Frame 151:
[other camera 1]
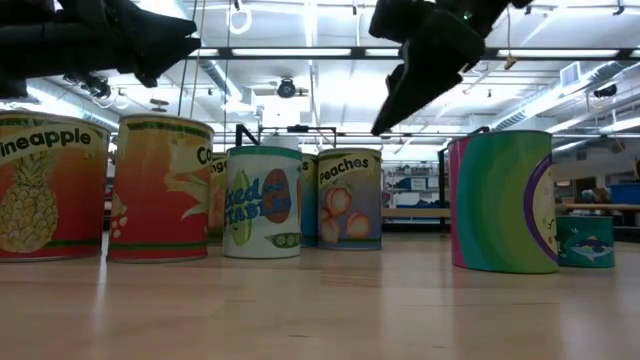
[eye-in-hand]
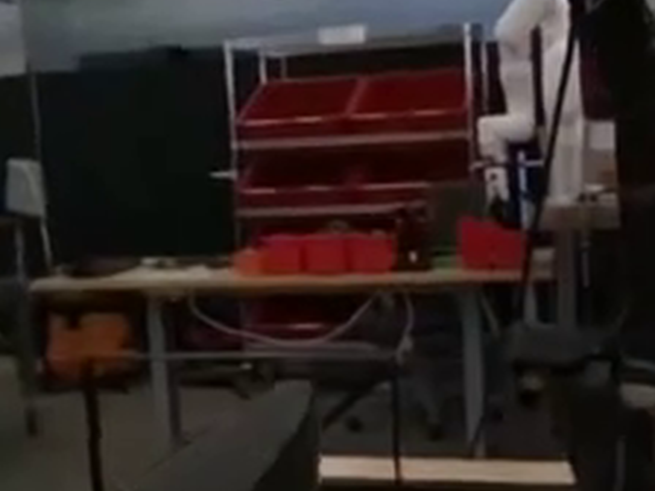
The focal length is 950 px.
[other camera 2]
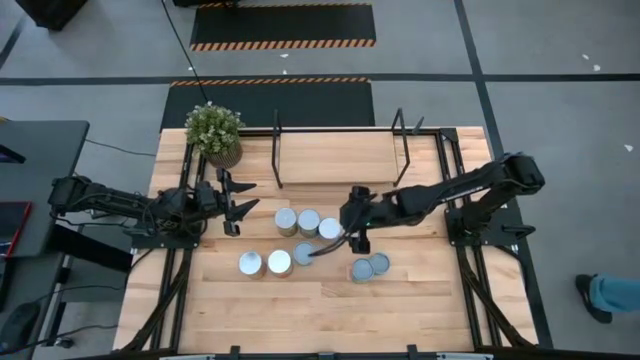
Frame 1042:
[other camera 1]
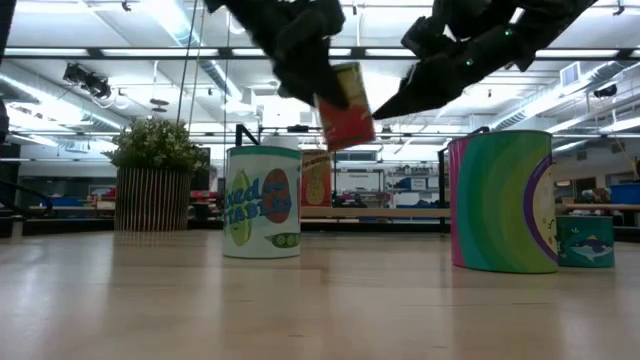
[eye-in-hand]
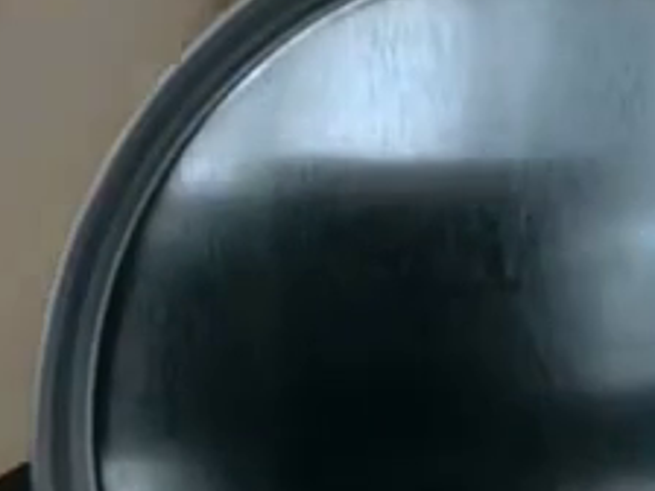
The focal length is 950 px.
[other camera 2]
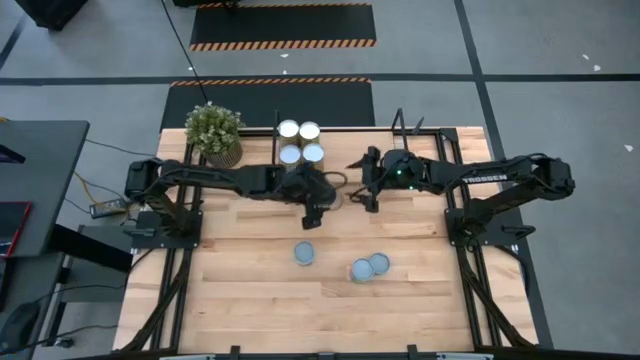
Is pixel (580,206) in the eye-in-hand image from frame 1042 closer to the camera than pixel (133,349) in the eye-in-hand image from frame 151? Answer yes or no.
yes
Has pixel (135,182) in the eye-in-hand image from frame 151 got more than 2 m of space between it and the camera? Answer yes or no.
yes
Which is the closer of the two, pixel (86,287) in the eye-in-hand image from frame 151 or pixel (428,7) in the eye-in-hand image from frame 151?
pixel (86,287) in the eye-in-hand image from frame 151
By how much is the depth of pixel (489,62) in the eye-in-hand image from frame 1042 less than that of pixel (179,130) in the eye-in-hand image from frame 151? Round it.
3.9 m
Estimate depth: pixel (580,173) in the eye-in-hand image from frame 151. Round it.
approx. 2.5 m
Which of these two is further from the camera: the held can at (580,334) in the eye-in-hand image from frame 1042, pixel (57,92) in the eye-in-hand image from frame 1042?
pixel (57,92) in the eye-in-hand image from frame 1042
